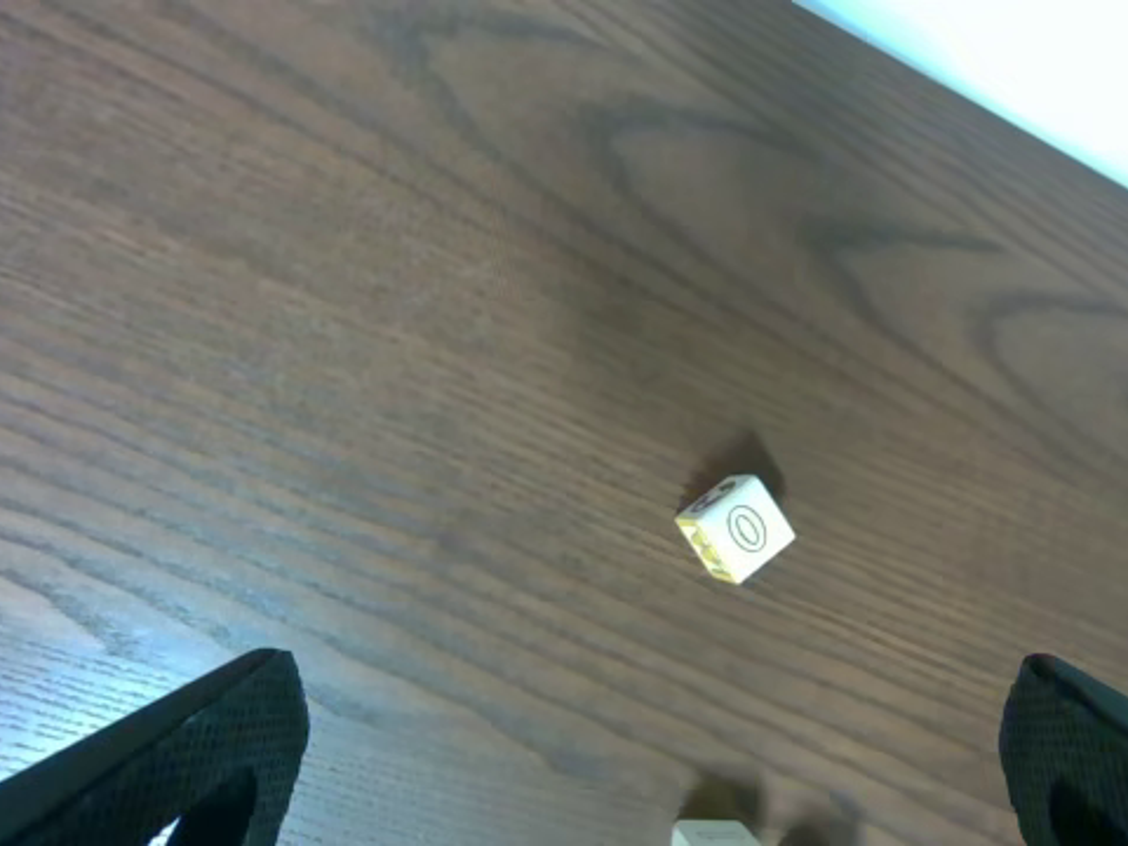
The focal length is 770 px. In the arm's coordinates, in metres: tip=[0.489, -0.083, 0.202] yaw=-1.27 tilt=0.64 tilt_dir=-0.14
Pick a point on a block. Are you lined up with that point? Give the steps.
Block: at (732, 525)
Going straight down, the gripper lands at: (480, 568)
Offset right in the image ≈ 0.091 m
Offset up in the image ≈ 0.018 m
Image right, in the arm's axes = (cos(yaw), sin(yaw)) = (cos(-1.27), sin(-1.27)) = (0.296, -0.955)
Image up, in the arm's axes = (-sin(yaw), cos(yaw)) = (0.955, 0.296)
Move = offset right × image right + offset up × image up = 0.091 × (0.296, -0.955) + 0.018 × (0.955, 0.296) = (0.044, -0.082) m
Target = tip + move = (0.489, -0.083) + (0.044, -0.082) = (0.533, -0.165) m
Length of the move = √(0.044² + (-0.082)²) = 0.093 m
Lined up (within 0.02 m)? 0.093 ≥ 0.02, so no
